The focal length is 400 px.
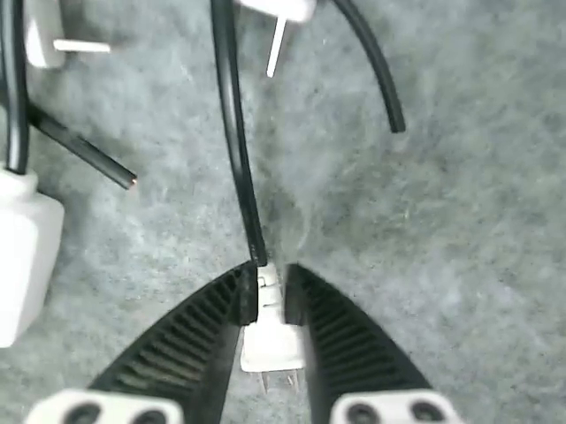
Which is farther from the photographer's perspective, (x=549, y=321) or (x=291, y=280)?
(x=549, y=321)

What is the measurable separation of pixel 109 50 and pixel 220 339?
80 millimetres

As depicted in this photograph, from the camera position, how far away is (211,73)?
10.8 cm

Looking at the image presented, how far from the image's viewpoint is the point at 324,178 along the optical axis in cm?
12.0

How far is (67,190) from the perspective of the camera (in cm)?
12.3

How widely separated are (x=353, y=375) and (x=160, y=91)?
0.287 ft

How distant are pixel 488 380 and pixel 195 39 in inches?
6.23

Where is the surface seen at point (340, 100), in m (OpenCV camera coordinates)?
(0.013, -0.031, 0.111)

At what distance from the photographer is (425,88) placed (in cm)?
10.9

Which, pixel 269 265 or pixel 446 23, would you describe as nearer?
pixel 446 23

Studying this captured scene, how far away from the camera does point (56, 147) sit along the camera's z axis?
0.117m

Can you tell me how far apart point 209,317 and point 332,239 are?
0.049m

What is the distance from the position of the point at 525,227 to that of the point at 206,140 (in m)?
0.102

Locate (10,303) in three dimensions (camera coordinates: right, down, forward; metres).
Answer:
(-0.086, 0.028, 0.122)

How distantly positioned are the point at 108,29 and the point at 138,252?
67 mm

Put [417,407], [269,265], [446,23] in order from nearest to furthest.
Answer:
[417,407], [446,23], [269,265]

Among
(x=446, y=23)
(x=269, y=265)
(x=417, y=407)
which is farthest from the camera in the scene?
(x=269, y=265)

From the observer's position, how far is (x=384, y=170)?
0.391 feet

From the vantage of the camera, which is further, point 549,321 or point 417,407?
point 549,321

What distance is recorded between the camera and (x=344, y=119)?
113 millimetres

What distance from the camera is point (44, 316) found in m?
0.144

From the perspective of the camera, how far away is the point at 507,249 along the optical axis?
13.0cm

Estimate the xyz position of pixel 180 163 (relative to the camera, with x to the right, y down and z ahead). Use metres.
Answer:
(-0.033, -0.014, 0.119)
